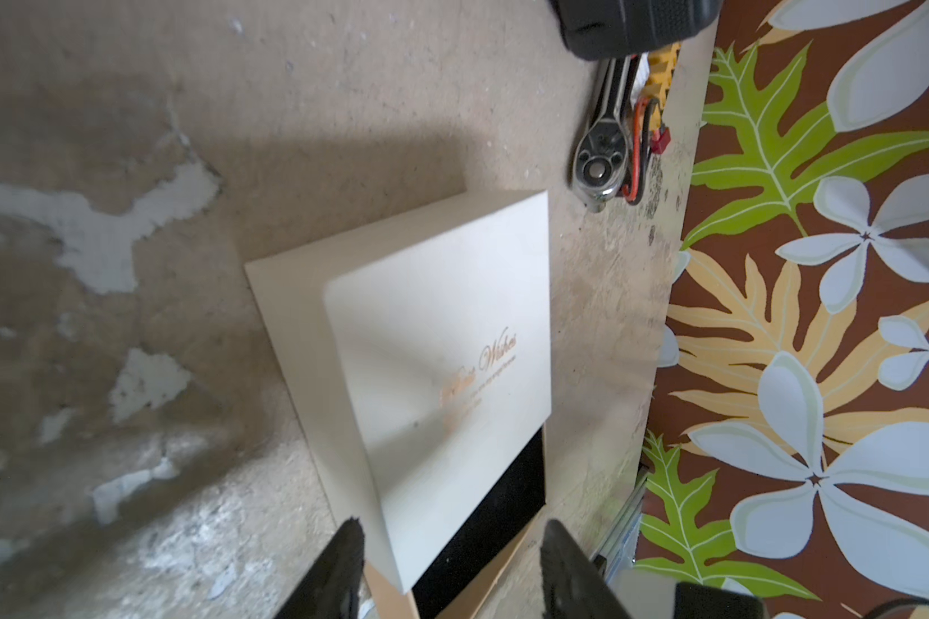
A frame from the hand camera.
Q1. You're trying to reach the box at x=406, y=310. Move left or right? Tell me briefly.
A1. From what I can see, left.

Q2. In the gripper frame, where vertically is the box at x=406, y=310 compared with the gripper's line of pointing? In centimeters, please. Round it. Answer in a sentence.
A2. The box at x=406, y=310 is 5cm up.

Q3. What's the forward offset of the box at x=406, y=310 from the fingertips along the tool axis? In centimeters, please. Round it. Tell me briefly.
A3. Looks like 2cm.

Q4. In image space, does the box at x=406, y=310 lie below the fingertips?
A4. No.

